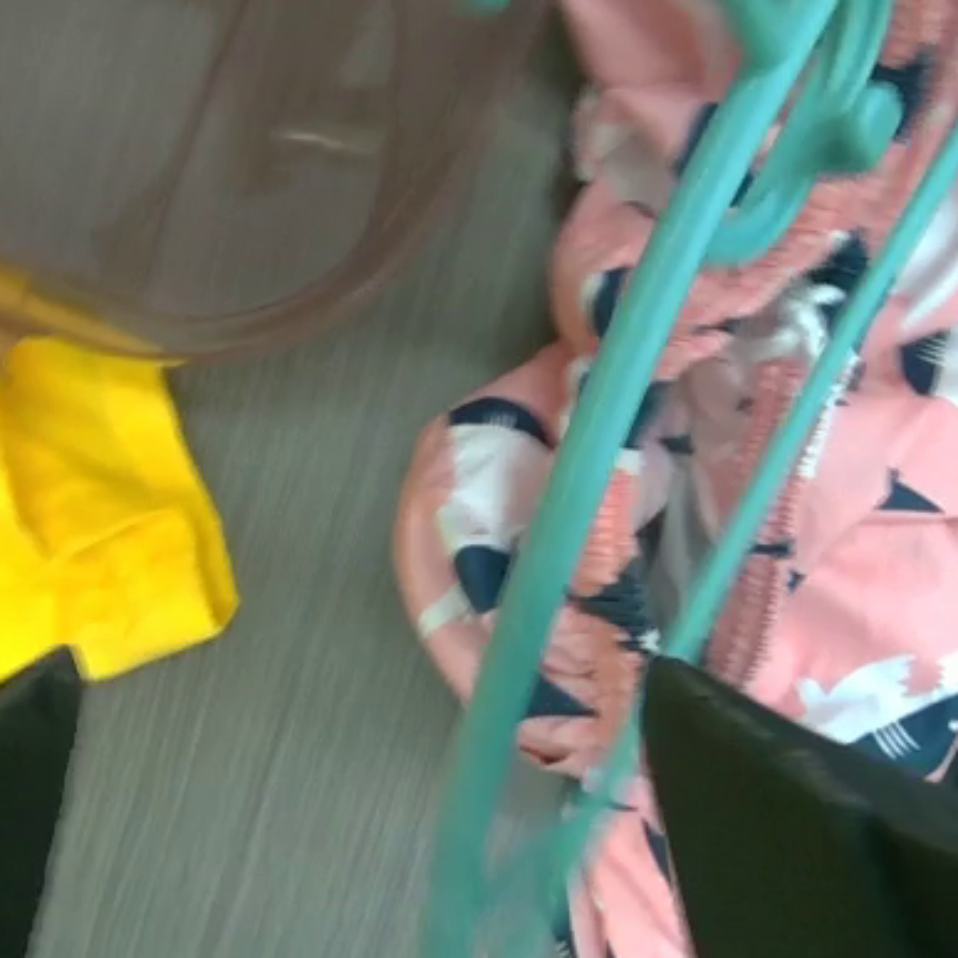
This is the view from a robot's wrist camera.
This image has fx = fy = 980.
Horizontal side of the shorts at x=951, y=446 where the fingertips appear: left
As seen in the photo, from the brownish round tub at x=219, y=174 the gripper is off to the right.
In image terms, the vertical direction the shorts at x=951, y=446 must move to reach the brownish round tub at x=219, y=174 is up.
